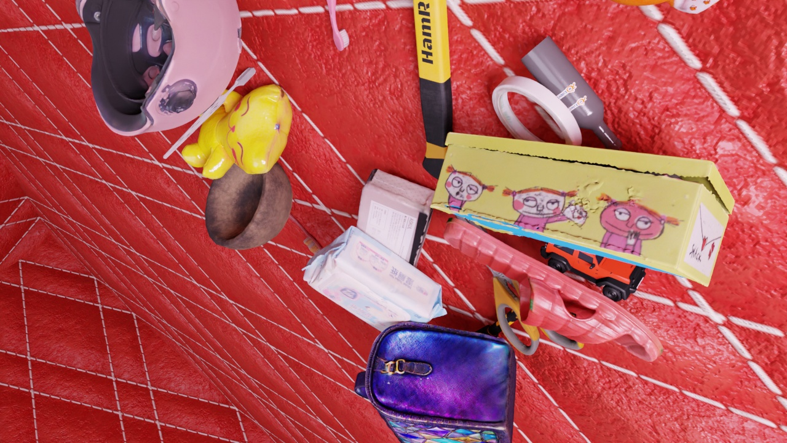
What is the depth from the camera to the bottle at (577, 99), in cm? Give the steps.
Opposite edges: (534, 47), (618, 149)
Real size parallel to the image plane ≈ 11.3 cm
Size in pixels = √((618 − 534)² + (149 − 47)²) = 132 px
Focal length ≈ 560 px
Distance = focal length × real size / size in pixels = 560 × 11.3 / 132 = 47.9 cm
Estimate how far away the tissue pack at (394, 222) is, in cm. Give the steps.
Opposite edges: (422, 185), (396, 254)
Real size parallel to the image plane ≈ 9.9 cm
Size in pixels = √((422 − 396)² + (254 − 185)²) = 74 px
Distance = focal length × real size / size in pixels = 560 × 9.9 / 74 = 74.9 cm
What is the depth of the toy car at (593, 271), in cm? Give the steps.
Opposite edges: (540, 250), (644, 277)
Real size parallel to the image plane ≈ 10.7 cm
Size in pixels = √((644 − 540)² + (277 − 250)²) = 107 px
Distance = focal length × real size / size in pixels = 560 × 10.7 / 107 = 56.0 cm
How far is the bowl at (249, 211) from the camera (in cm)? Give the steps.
Opposite edges: (205, 206), (292, 206)
Real size parallel to the image plane ≈ 13.8 cm
Size in pixels = 292 − 205 = 87 px
Distance = focal length × real size / size in pixels = 560 × 13.8 / 87 = 88.8 cm
